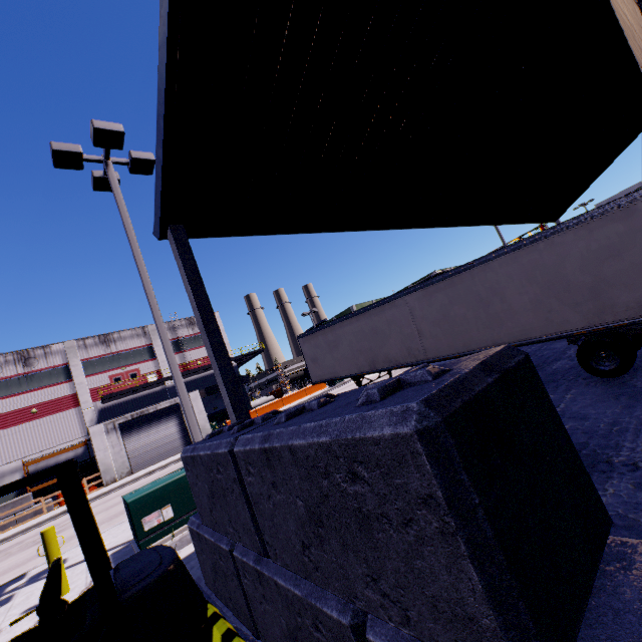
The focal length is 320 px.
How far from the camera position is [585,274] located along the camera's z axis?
25.8 feet

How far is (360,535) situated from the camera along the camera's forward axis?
4.86ft

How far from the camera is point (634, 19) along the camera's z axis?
19.6 feet

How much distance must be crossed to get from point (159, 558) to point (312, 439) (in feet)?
7.29

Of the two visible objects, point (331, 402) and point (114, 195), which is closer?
point (331, 402)

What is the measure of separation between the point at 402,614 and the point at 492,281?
9.73 metres

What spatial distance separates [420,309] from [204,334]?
8.30 metres

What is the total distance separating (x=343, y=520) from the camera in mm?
1562

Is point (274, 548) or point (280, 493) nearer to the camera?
point (280, 493)

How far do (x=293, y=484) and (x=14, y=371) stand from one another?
136ft

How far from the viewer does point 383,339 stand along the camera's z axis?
13.2 metres

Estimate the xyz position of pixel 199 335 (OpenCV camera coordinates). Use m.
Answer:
(-15.91, 1.90, 41.91)

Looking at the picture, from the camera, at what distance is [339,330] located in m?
15.1

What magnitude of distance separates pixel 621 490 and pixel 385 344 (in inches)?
358

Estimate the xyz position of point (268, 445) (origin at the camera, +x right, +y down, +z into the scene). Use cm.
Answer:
(-33, 79, 204)

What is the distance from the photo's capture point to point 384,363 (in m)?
13.4

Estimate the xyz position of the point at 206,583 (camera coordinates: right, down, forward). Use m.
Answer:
(-1.61, 3.68, 4.50)

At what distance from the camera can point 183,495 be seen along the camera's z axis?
6.91 meters

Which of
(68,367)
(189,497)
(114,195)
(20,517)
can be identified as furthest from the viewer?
(68,367)

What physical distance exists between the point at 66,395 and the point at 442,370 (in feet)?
135

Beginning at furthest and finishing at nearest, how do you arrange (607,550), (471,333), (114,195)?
1. (471,333)
2. (114,195)
3. (607,550)

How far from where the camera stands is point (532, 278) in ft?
28.6

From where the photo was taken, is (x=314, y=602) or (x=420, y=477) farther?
(x=314, y=602)
